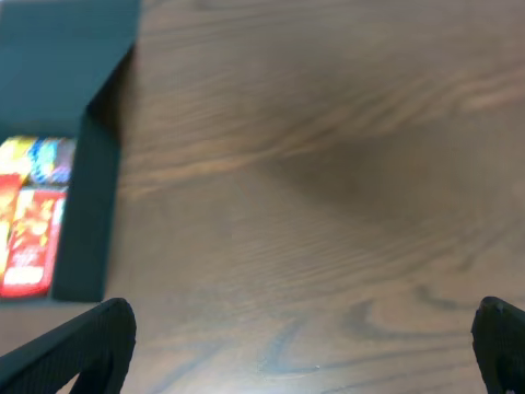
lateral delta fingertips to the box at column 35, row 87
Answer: Roughly 11.5 in to the left for the box at column 35, row 87.
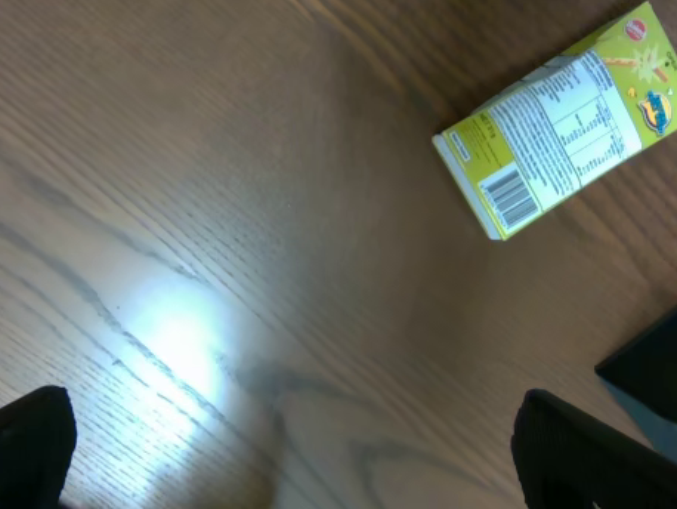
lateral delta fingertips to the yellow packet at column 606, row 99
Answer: Roughly 7.5 in to the right for the yellow packet at column 606, row 99.
